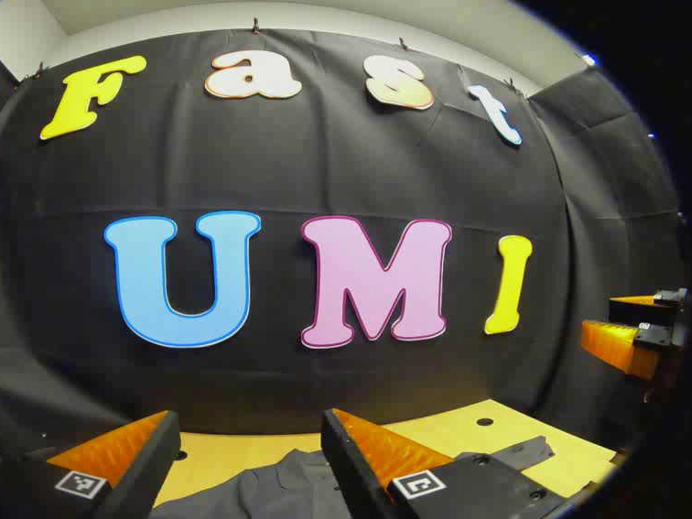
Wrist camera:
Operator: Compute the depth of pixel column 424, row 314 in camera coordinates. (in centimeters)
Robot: approx. 67 cm
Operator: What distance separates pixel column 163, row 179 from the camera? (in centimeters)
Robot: approx. 51 cm
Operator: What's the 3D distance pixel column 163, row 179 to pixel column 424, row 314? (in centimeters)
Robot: approx. 67 cm
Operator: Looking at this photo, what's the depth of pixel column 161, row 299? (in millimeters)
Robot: approx. 497 mm
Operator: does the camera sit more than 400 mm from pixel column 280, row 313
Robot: yes
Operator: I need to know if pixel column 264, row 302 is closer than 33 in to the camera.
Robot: yes
